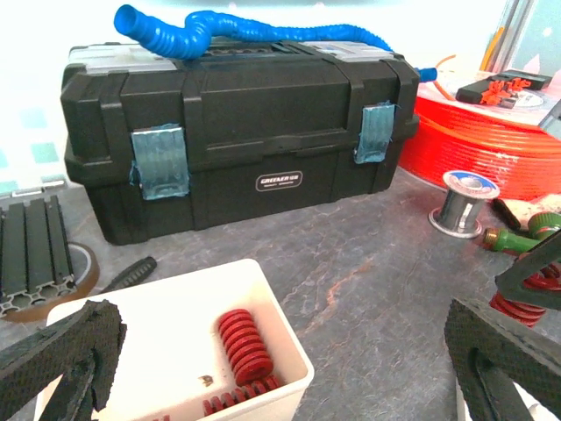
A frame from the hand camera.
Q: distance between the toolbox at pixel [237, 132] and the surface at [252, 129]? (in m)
0.017
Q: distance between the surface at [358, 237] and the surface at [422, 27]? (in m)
0.449
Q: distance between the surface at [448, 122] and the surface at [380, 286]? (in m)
0.277
